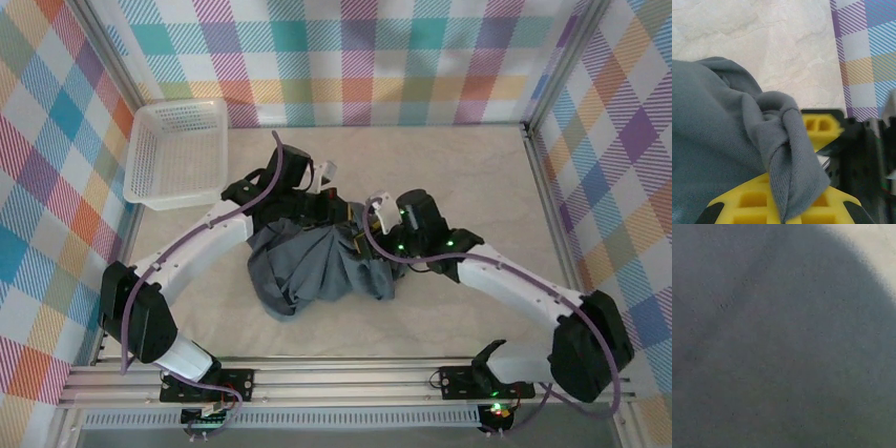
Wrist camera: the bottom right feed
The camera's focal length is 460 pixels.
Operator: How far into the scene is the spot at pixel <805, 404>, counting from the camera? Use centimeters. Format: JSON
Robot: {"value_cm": 9.2}
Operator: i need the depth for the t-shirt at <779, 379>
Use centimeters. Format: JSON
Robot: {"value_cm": 8.8}
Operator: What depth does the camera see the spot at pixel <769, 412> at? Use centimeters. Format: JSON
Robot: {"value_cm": 8.7}
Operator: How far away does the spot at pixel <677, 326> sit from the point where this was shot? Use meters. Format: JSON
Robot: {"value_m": 0.076}
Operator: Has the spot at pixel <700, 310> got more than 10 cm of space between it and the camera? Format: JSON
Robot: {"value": false}
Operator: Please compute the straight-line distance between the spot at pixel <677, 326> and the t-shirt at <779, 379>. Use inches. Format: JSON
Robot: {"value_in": 0.9}
